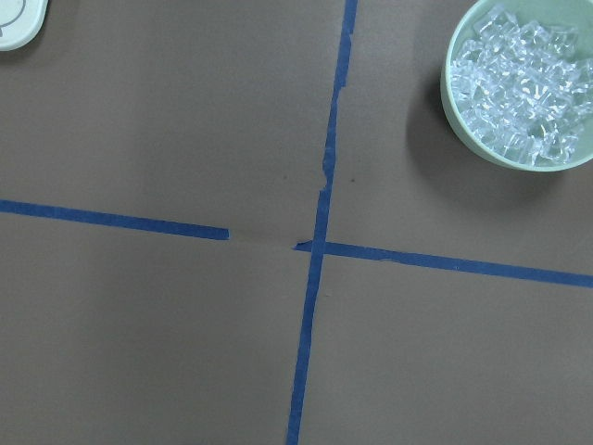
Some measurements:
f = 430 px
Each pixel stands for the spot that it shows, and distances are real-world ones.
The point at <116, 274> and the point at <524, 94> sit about 34.2 cm from each other.
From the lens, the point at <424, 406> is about 34.0 cm away.
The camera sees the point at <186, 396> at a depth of 33.4 cm.
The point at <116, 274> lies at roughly 33.7 cm from the camera.
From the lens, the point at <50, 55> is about 34.3 cm away.
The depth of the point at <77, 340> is 33.4 cm.
